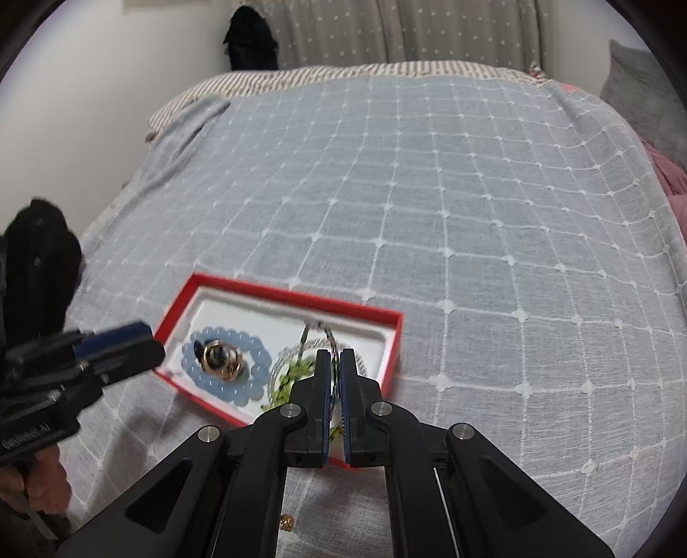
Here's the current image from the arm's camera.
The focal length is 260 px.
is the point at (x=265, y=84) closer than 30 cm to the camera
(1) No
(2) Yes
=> (1) No
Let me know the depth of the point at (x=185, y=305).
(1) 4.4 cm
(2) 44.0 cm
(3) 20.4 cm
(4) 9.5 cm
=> (3) 20.4 cm
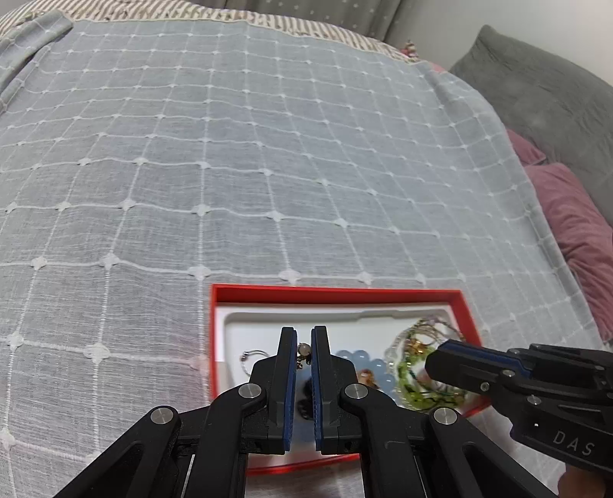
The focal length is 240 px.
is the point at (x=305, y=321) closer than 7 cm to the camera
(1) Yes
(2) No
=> (2) No
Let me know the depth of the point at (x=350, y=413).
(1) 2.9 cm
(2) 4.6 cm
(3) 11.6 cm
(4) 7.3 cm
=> (4) 7.3 cm
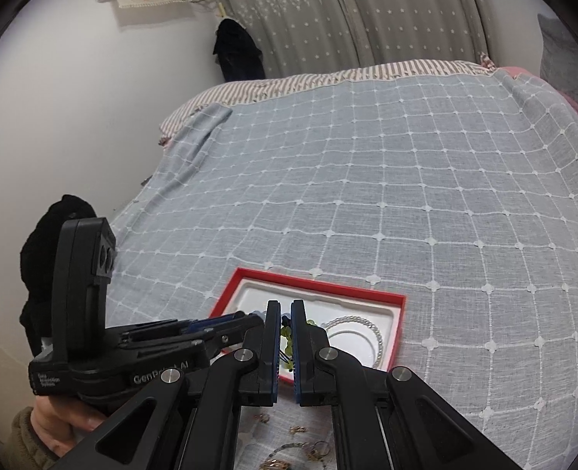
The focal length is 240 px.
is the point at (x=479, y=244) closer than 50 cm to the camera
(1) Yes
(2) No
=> (1) Yes
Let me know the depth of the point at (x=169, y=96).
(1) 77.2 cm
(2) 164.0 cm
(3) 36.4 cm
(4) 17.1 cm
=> (2) 164.0 cm
